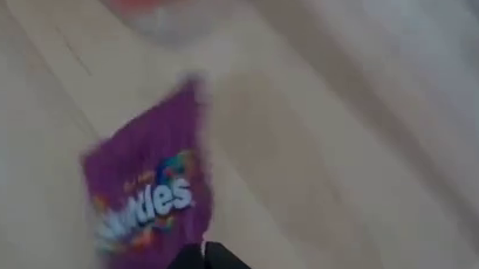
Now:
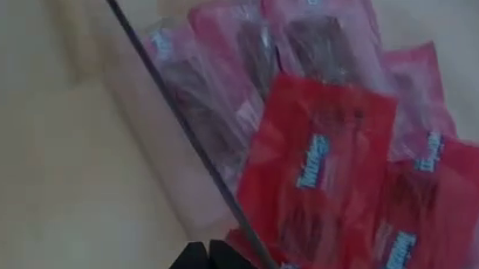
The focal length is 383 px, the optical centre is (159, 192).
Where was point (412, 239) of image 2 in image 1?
out of view
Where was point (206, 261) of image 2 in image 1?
on the gripper
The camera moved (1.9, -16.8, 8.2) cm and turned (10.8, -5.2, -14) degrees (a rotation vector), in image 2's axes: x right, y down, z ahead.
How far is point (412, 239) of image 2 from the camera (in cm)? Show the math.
In image 1: out of view, so can't triangulate
Depth ≈ 13.9 cm
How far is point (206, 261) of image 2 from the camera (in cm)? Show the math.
In image 1: it moves with the camera, so can't triangulate
Depth ≈ 9.1 cm
